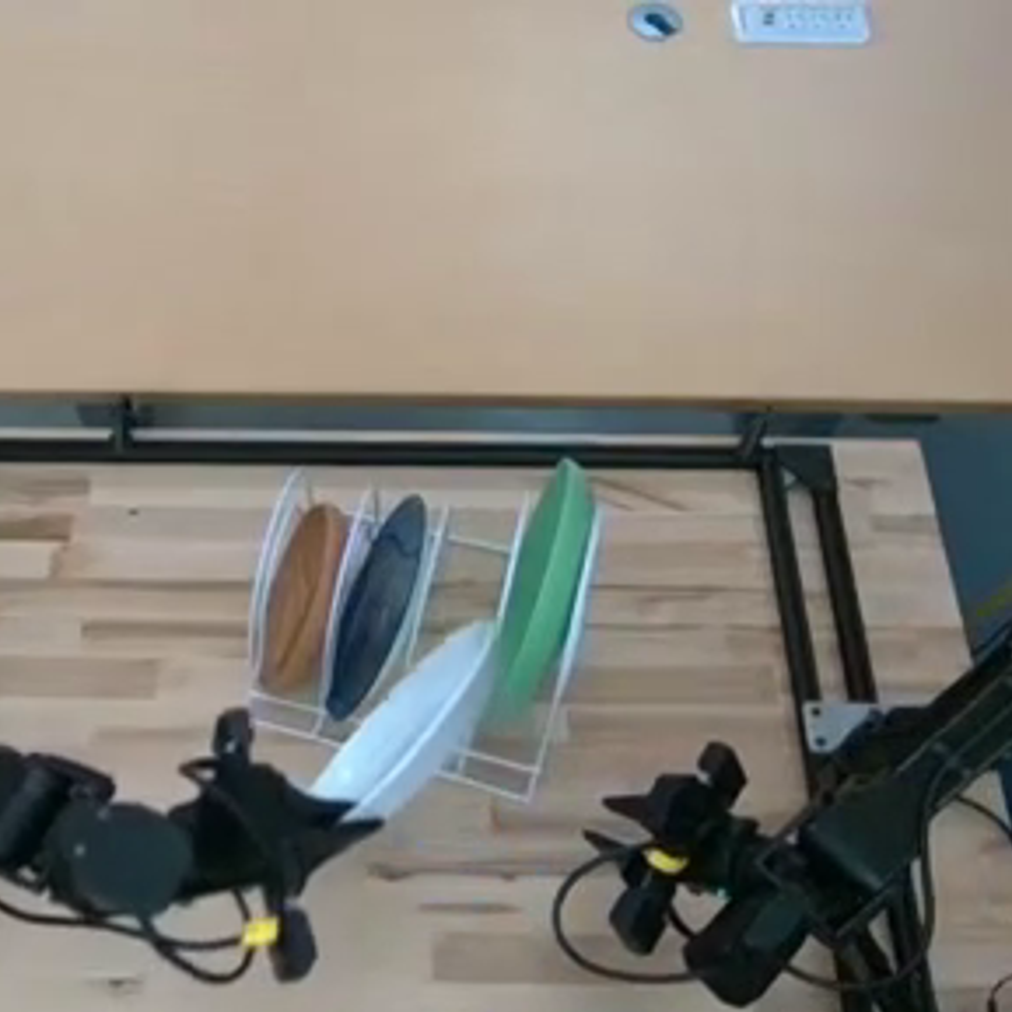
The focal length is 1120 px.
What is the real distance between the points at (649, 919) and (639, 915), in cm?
1.1
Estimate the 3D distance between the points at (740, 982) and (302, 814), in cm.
32.7
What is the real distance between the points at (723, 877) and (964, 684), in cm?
23.1
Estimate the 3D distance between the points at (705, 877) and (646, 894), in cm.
4.8
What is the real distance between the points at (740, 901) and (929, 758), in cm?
16.3
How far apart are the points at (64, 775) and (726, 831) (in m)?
0.50
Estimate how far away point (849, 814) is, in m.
0.75
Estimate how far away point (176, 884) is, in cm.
70.1
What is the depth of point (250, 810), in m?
0.67
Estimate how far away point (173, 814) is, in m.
0.71
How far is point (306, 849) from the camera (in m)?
0.72
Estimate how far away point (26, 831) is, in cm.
68.4
